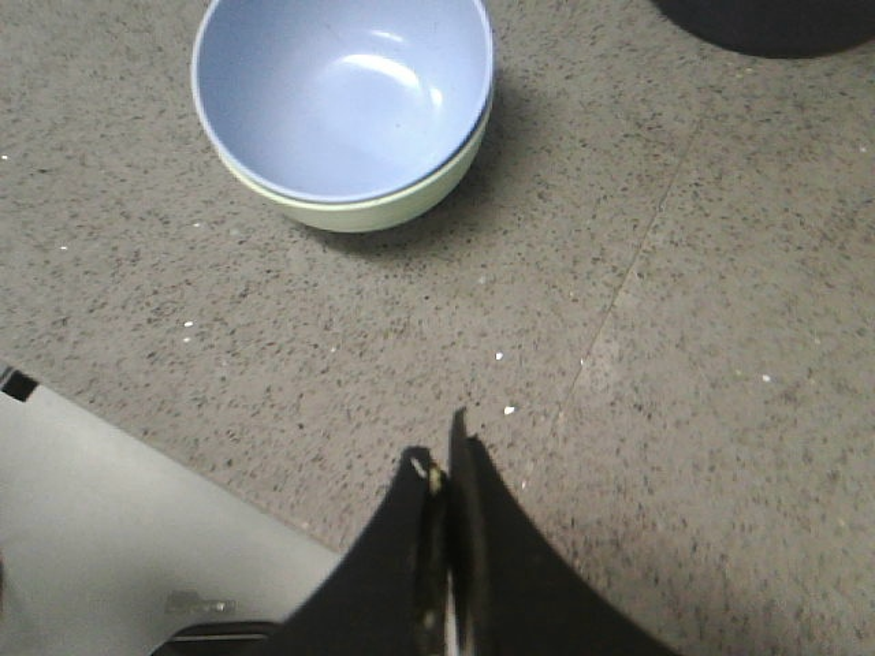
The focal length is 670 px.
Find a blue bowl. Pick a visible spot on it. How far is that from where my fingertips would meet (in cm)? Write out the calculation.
Where the fingertips would meet: at (450, 496), depth ≈ 11.7 cm
Blue bowl: at (343, 96), depth ≈ 35.0 cm
Ahead = object depth - fingertip depth = 35.0 - 11.7 = 23.3 cm
Right of the fingertips ≈ -4.9 cm
Down from the fingertips ≈ -14.4 cm
Distance = √(ahead² + right² + down²) = √(23.3² + (-4.9)² + (-14.4)²) = 27.8 cm
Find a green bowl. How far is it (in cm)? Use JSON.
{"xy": [378, 208], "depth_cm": 28.7}
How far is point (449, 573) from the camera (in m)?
0.100
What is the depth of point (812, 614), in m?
0.254
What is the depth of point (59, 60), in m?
0.417
